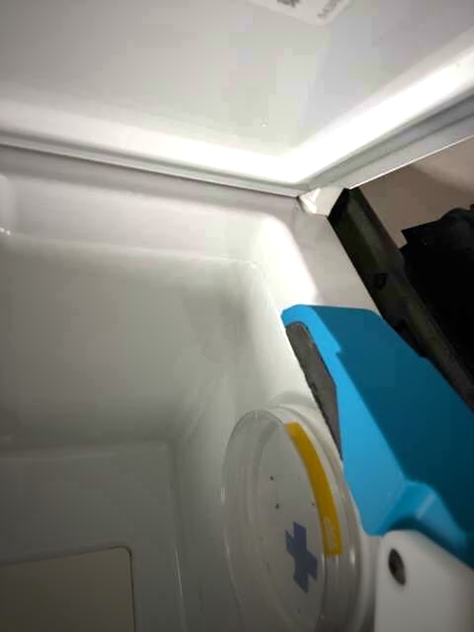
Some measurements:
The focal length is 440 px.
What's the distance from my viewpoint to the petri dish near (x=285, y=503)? ~0.202 m
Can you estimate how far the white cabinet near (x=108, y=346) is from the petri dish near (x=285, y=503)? ~0.149 m
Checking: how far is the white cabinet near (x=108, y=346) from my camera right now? ~0.285 m
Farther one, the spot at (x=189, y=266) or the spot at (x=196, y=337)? The spot at (x=196, y=337)
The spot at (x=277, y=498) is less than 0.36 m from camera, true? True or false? True
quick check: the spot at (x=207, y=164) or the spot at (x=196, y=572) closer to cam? The spot at (x=207, y=164)
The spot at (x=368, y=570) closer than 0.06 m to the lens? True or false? False
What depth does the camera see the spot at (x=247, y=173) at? ~0.203 m
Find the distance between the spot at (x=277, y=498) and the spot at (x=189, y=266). ~0.129 m
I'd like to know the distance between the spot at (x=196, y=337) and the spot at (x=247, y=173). ~0.126 m
